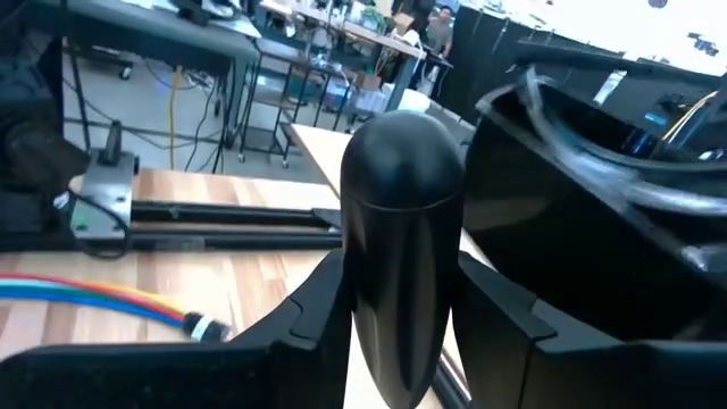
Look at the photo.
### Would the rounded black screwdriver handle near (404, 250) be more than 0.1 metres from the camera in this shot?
No.

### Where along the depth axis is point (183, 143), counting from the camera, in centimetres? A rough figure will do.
224

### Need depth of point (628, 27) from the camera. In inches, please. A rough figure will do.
140

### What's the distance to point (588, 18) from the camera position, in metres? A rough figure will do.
3.73

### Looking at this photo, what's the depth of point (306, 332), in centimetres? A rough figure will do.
6

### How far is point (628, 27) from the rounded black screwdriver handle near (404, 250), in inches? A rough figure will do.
183

